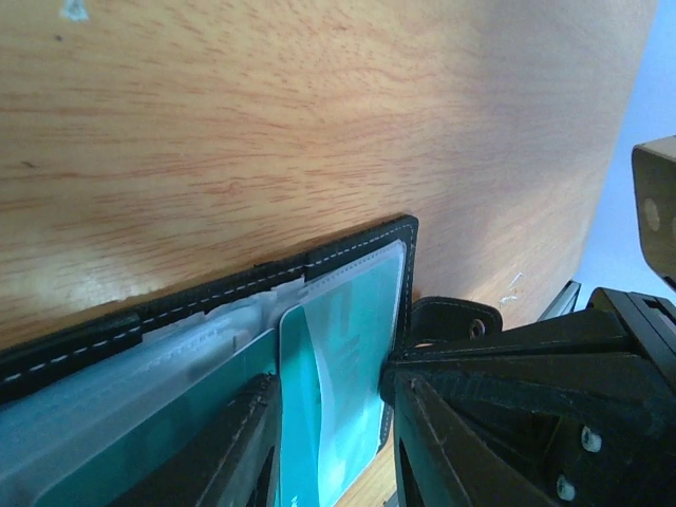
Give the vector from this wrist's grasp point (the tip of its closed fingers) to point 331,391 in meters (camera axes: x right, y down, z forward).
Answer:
(-0.002, 0.009, 0.029)

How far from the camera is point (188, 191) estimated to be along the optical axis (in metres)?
0.076

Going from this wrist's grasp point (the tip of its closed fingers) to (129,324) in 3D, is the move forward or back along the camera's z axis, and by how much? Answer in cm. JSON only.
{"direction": "back", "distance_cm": 2.3}

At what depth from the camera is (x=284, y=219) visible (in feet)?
0.320

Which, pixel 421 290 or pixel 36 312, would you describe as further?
pixel 421 290

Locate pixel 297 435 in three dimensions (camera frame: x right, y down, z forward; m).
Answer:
(-0.010, 0.052, 0.115)

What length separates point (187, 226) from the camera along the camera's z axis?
78mm

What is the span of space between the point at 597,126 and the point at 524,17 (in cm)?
27.4

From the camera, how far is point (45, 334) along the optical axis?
6.3cm

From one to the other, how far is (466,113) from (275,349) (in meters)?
0.117

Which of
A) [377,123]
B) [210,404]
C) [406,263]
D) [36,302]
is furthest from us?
[406,263]

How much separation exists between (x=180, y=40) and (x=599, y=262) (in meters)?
0.701

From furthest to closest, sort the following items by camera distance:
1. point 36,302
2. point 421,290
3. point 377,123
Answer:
point 421,290 → point 377,123 → point 36,302

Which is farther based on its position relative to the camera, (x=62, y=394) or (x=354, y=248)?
(x=354, y=248)

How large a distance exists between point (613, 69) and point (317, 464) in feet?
1.413

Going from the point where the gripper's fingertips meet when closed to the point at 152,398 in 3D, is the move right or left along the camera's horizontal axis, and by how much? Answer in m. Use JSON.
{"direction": "left", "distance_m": 0.034}

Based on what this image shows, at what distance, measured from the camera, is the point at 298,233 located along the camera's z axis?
0.337 ft

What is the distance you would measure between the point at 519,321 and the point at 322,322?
0.296 metres

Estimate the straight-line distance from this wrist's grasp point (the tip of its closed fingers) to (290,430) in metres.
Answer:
0.026

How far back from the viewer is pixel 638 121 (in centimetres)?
54.3

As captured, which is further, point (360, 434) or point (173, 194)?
point (360, 434)

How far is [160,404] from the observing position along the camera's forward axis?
0.250 feet

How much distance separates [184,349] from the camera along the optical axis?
0.079m

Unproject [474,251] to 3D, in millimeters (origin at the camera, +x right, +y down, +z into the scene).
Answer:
(72, 1, 213)

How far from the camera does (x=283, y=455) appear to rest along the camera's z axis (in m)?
0.112

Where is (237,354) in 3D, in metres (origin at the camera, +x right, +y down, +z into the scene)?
(-0.021, 0.023, 0.090)

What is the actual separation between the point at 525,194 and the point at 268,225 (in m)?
0.213
